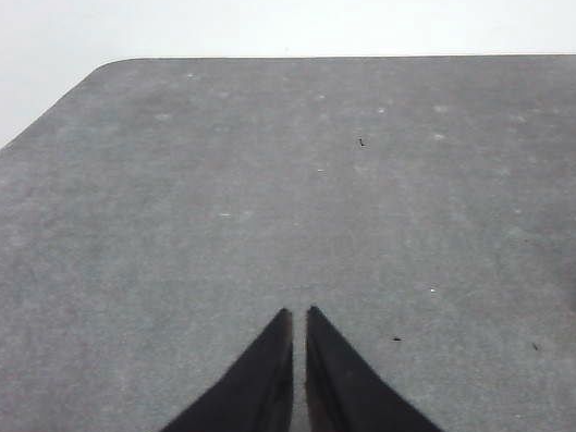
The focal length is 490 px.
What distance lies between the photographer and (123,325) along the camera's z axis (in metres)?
0.29

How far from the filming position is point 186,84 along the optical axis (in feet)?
2.08

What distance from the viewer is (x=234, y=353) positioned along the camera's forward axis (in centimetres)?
26.9

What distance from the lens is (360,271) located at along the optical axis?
1.051ft

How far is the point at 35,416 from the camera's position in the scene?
24.1 centimetres

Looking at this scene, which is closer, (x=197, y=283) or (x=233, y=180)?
(x=197, y=283)

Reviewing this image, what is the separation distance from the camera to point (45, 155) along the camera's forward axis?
1.559 ft

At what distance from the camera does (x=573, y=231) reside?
34.9cm

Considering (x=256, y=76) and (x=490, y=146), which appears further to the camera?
(x=256, y=76)

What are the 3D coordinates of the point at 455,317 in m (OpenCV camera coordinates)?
(0.096, 0.058, 0.284)

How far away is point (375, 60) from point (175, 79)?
27.8 cm

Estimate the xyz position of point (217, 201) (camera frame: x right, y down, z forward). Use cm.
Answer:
(-5.7, -1.1, 39.6)

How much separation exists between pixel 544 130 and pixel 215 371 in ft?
1.35

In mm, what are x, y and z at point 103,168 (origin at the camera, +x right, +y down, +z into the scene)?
(-166, -43, 450)

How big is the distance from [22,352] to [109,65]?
0.53 meters

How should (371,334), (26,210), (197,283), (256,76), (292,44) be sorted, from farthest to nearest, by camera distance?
1. (292,44)
2. (256,76)
3. (26,210)
4. (197,283)
5. (371,334)

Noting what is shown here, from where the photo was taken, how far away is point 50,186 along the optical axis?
42.4cm

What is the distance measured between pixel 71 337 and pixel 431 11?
61.6 centimetres

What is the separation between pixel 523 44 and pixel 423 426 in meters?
0.75

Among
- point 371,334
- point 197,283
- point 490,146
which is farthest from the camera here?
point 490,146

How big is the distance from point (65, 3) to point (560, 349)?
27.83 inches

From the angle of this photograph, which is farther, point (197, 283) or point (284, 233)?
point (284, 233)

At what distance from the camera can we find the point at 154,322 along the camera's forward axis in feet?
0.95
